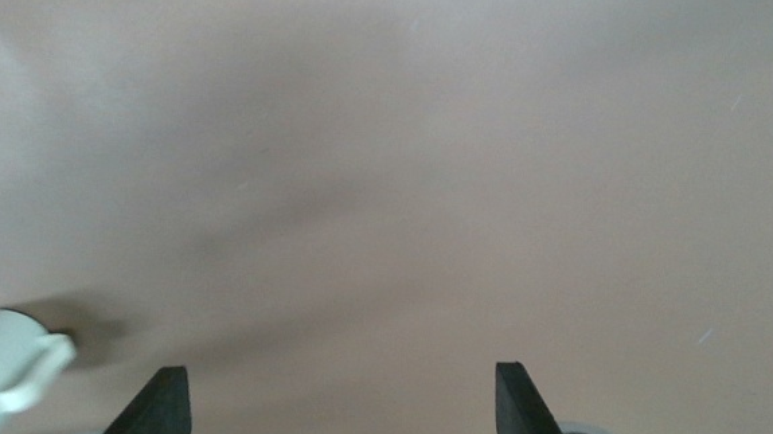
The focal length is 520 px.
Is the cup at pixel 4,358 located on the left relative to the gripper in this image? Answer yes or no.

Yes.

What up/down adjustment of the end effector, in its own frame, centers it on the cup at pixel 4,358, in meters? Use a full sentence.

For the arm to point straight at the cup at pixel 4,358, its up/down shift in the gripper's frame is 0.116 m down.

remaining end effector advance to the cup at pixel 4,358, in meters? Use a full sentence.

The cup at pixel 4,358 lies ahead of the gripper tips, along the gripper axis, by 0.253 m.

